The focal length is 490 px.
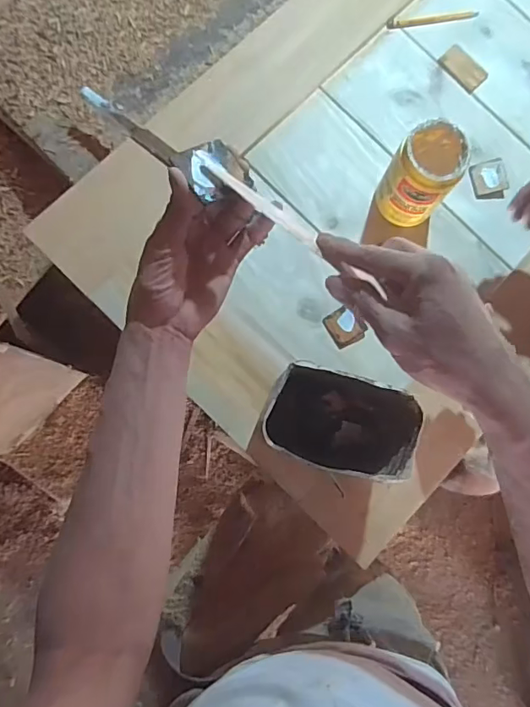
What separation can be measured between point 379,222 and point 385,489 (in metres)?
0.412

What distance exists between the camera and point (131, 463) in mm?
416

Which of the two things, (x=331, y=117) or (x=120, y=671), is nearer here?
(x=120, y=671)

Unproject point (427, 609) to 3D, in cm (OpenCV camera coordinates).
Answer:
(47.1, 74.3, 136.6)

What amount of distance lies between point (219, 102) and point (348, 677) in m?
0.790

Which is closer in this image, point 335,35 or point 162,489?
point 162,489

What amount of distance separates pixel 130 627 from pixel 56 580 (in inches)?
2.67

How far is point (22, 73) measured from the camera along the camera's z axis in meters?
0.842

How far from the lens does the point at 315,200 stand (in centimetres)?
77.9

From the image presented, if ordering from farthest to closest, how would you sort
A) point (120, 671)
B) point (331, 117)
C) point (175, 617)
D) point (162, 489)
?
point (331, 117), point (175, 617), point (162, 489), point (120, 671)

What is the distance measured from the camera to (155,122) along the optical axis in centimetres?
79.2

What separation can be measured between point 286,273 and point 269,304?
60 millimetres

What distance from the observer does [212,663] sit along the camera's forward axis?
28.43 inches

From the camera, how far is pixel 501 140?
79.8 centimetres

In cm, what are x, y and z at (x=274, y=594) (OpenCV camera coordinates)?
(1.5, 38.2, 75.8)

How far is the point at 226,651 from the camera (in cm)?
72.9

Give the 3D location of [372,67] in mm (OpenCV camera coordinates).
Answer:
(177, -466, 821)

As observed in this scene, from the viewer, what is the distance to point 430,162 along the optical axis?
2.403 ft

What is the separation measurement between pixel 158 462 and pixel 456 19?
87.9 cm

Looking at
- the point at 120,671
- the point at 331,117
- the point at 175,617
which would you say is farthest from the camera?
the point at 331,117

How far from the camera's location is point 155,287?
1.437 ft

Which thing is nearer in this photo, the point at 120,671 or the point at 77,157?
the point at 120,671

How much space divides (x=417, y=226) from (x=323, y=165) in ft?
0.587
